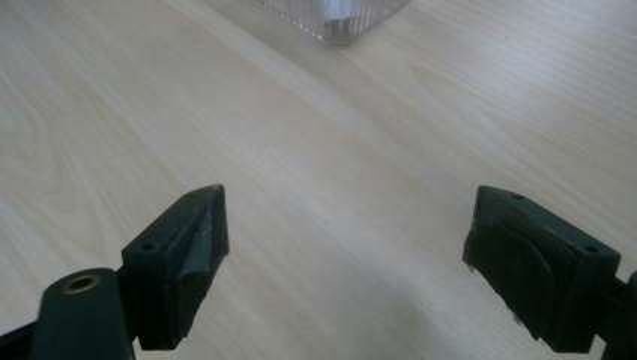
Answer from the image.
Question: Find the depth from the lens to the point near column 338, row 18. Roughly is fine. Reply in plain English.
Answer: Looking through the camera, the point near column 338, row 18 is about 8 in away.

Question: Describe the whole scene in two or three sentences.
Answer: Two black gripper fingers reach in from the lower left and lower right, held apart over a pale wood-grain surface. At the top edge, part of a clear, ribbed plastic container is visible. The rest of the surface is bare.

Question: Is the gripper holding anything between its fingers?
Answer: No, nothing.

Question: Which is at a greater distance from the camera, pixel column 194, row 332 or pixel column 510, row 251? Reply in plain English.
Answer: Ranking pixel column 194, row 332 and pixel column 510, row 251 by depth, the farther comes out as pixel column 194, row 332.

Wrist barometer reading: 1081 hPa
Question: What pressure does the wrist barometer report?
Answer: The wrist barometer reports 1081 hPa.

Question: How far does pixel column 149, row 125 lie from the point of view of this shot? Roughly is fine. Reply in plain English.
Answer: The camera depth at pixel column 149, row 125 is 7 in.

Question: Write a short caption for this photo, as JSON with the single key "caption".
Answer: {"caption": "An open black gripper over a pale wooden surface, with a clear plastic container at the top edge"}

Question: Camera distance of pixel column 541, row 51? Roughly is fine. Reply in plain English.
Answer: The estimated depth of pixel column 541, row 51 from the camera is 8 in.

